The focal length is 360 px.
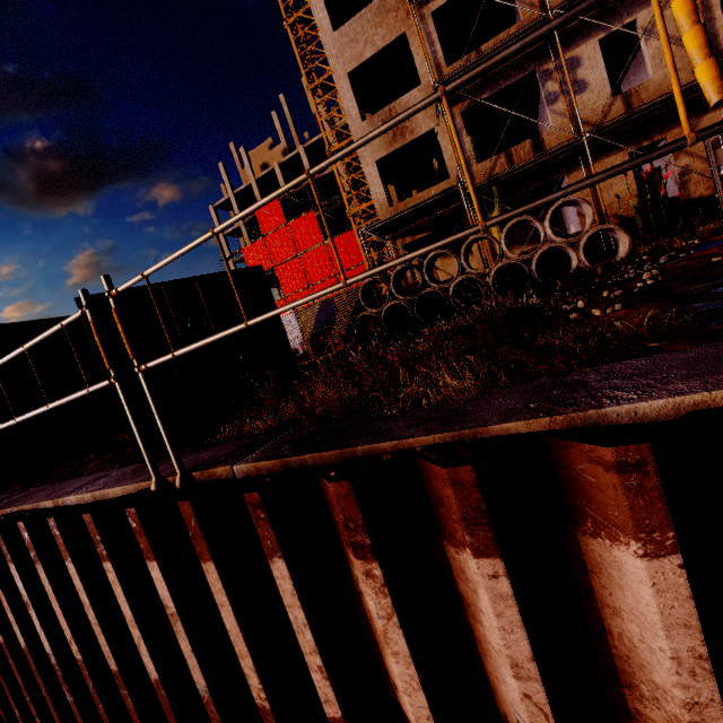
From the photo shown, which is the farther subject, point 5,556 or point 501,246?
point 501,246

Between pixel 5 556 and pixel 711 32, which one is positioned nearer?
pixel 5 556

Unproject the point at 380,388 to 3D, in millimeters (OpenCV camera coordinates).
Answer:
(156, 222, 3029)

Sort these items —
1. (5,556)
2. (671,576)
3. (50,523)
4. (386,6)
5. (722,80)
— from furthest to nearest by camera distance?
(386,6), (722,80), (5,556), (50,523), (671,576)

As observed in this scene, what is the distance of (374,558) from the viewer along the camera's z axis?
1.49m

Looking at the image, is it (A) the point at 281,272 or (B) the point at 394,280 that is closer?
(B) the point at 394,280

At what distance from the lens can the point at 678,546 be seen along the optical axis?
3.41 ft

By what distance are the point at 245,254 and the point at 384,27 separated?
3587 cm

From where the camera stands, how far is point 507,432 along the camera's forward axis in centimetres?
146

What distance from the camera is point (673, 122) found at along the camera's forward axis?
12.4 m

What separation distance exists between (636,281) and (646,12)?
1365cm

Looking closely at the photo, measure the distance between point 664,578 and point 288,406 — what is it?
10.1 feet

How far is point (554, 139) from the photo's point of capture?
13789 millimetres

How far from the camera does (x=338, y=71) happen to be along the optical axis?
16.5 metres

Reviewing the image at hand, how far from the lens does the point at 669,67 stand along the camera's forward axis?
3.51 feet

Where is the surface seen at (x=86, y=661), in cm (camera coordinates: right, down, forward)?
(-221, 241, 291)

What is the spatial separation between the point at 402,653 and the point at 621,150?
56.5ft

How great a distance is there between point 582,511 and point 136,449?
3.66 m

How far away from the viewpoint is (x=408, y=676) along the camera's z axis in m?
1.55

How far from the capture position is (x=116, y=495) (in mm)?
2826

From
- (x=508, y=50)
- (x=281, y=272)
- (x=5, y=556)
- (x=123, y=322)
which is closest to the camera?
(x=508, y=50)

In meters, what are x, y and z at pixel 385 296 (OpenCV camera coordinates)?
(1.29, -3.44, 19.14)

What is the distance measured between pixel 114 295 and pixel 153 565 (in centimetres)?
168
